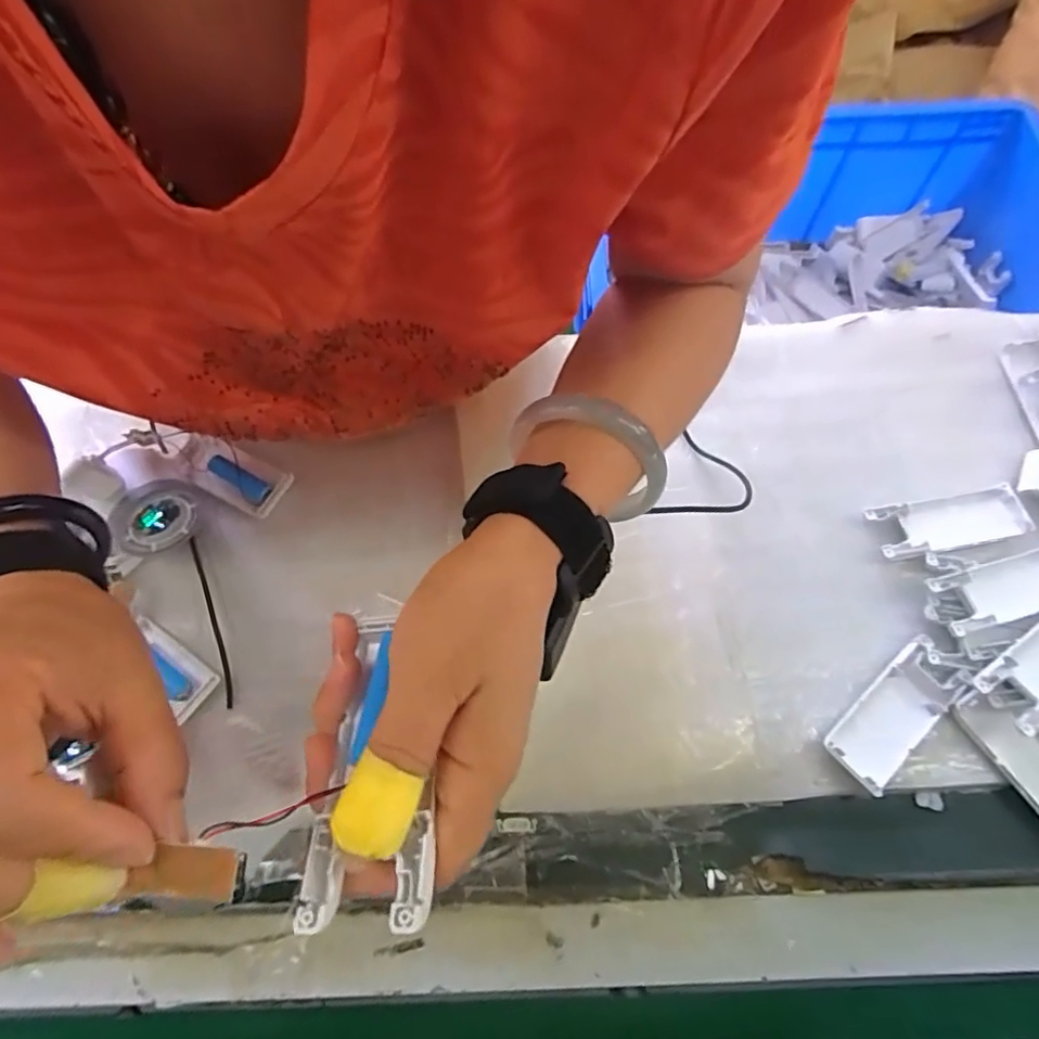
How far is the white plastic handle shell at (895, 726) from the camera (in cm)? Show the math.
Edges: (960, 656), (860, 784)
Actual size ≈ 10.1 cm
Size in pixels = √((960 - 860)² + (784 - 656)²) = 162 px
Focal length ≈ 630 px
Distance from the camera = focal length · actual size / size in pixels = 630 · 10.1 / 162 = 39.3 cm
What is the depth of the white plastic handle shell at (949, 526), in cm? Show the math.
Edges: (882, 549), (1032, 521)
Actual size ≈ 10.8 cm
Size in pixels = √((1032 - 882)² + (549 - 521)²) = 153 px
Distance from the camera = focal length · actual size / size in pixels = 630 · 10.8 / 153 = 44.5 cm
